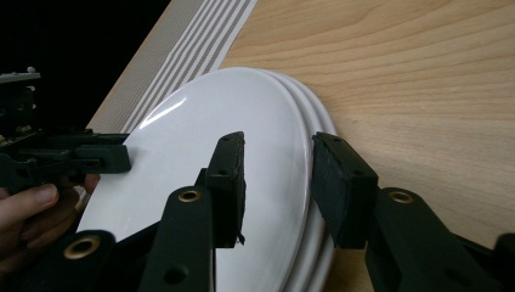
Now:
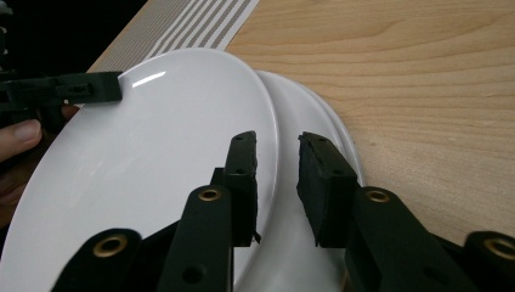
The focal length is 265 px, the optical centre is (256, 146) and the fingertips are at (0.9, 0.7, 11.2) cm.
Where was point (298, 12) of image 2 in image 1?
[288, 11]
